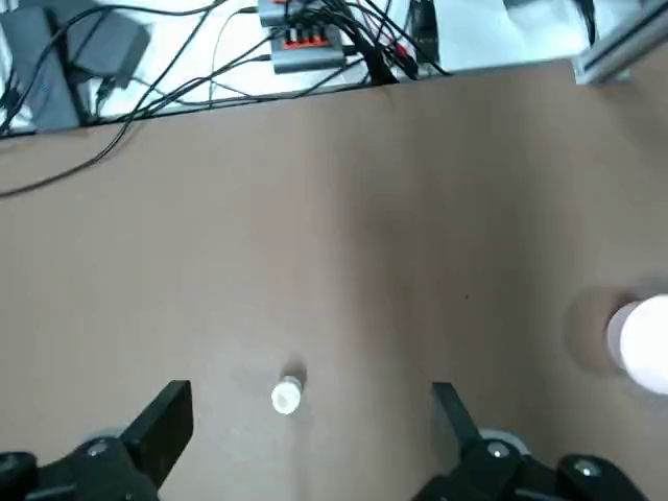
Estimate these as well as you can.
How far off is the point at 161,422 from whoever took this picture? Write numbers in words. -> Twelve centimetres.
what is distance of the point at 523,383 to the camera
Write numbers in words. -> Fifty-four centimetres.
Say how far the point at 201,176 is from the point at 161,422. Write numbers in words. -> Forty-seven centimetres.
